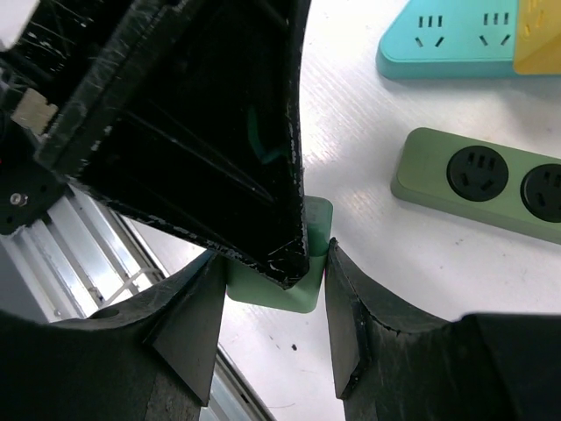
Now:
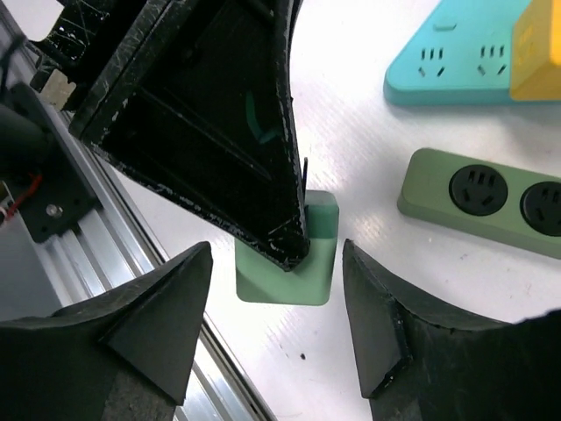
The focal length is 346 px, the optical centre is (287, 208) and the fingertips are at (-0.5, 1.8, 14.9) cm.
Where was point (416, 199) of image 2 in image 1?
[412, 183]
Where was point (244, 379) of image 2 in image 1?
[234, 369]
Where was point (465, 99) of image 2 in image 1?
[465, 72]
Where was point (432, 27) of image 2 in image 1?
out of view
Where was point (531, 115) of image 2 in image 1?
[535, 89]
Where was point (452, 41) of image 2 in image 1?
[453, 7]
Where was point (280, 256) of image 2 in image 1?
[279, 276]
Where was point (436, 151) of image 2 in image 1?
[434, 131]
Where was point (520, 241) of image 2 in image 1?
[518, 226]
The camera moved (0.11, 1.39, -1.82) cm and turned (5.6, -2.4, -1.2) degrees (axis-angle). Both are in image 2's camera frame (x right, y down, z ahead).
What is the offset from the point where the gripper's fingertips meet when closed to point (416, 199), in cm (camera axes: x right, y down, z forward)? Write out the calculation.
Same point in image 1: (412, 183)
Lens distortion: small
Corrected for the turn = (412, 183) rotated by (-5.6, 2.4, 1.2) degrees = (429, 220)
Parallax in y = 220 - 199 = 21 px
Pixels from centre = 220 - 208 = 12 px
Depth = (focal length × move down - pixels from centre × move ahead) / parallax = (346 × 1.39 - 12 × (-1.82)) / 21 = (480.94 - (-21.84)) / 21 = 502.78 / 21 = 23.9 cm
Right of the camera = (x - centre x) × depth / focal length = (416 - 287) × 23.9 / 346 = 8.9 cm
Down from the camera = (y - centre y) × depth / focal length = (199 - 208) × 23.9 / 346 = -0.6 cm
Offset = (right, down, depth) - fingertips = (8.9, -0.6, 23.9) - (-0.5, 1.8, 14.9) = (9.4, -2.4, 9.0) cm
Between the fingers? no
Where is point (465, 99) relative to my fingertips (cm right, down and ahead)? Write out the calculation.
Same point in image 1: (465, 72)
Lens distortion: small
Corrected for the turn = (465, 72) rotated by (-5.6, 2.4, 1.2) degrees = (480, 111)
Parallax in x = 480 - 465 = 15 px
Pixels from centre = 480 - 287 = 193 px
Depth = (focal length × move right - pixels from centre × move ahead) / parallax = (346 × 0.11 - 193 × (-1.82)) / 15 = (38.06 - (-351.26)) / 15 = 389.32 / 15 = 26.0 cm
Right of the camera ≈ 13.6 cm
Down from the camera ≈ -8.3 cm
Offset = (right, down, depth) - fingertips = (13.6, -8.3, 26.0) - (-0.5, 1.8, 14.9) = (14.1, -10.1, 11.1) cm
Between the fingers? no
